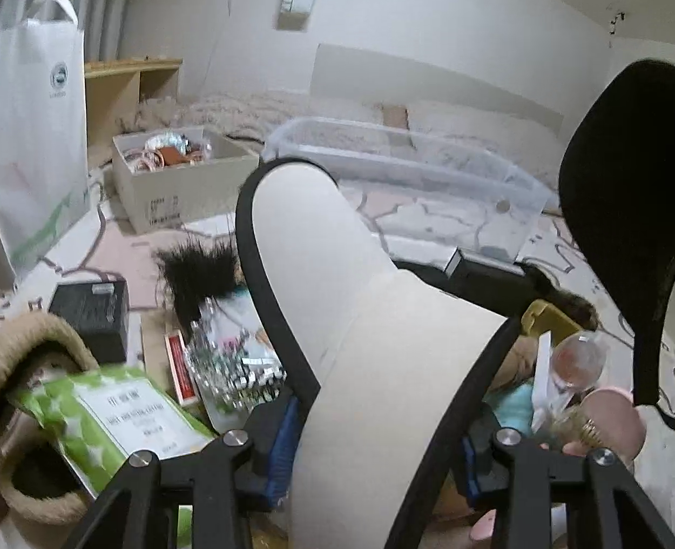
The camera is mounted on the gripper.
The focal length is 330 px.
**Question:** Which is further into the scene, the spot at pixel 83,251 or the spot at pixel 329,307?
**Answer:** The spot at pixel 83,251.

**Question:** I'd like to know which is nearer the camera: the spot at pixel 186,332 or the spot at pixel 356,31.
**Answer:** The spot at pixel 186,332.

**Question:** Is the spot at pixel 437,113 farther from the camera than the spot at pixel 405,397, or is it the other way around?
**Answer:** The spot at pixel 437,113.

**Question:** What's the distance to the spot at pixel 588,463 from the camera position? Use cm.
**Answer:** 5.3 cm.

